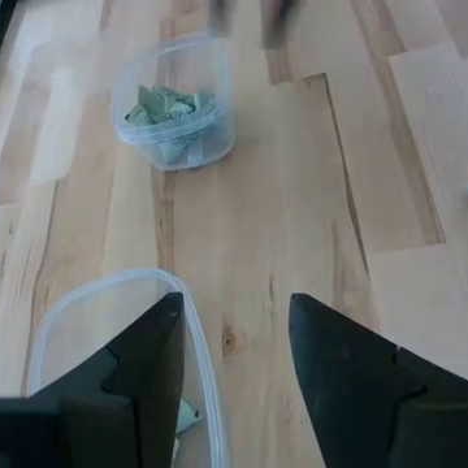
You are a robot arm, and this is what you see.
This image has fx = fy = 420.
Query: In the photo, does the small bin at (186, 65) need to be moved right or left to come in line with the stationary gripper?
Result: right
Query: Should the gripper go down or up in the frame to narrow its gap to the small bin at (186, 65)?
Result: up
